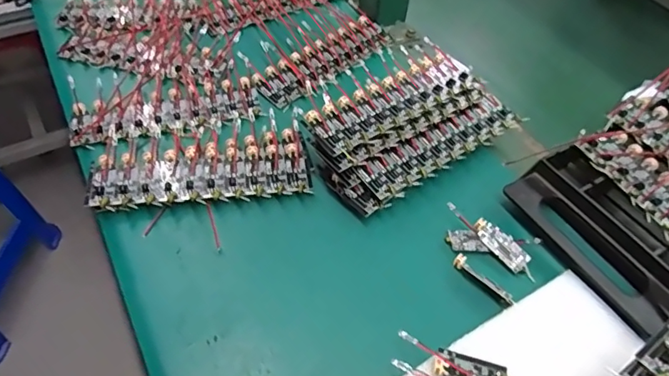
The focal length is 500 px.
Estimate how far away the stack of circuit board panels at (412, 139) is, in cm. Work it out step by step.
Opposite edges: (322, 176), (480, 79)
True size: about 15.2 cm
Size in pixels = sqrt((480 - 322)^2 + (176 - 79)^2) = 185 px
Depth = focal length * true size / size in pixels = 500 * 15.2 / 185 = 41.1 cm
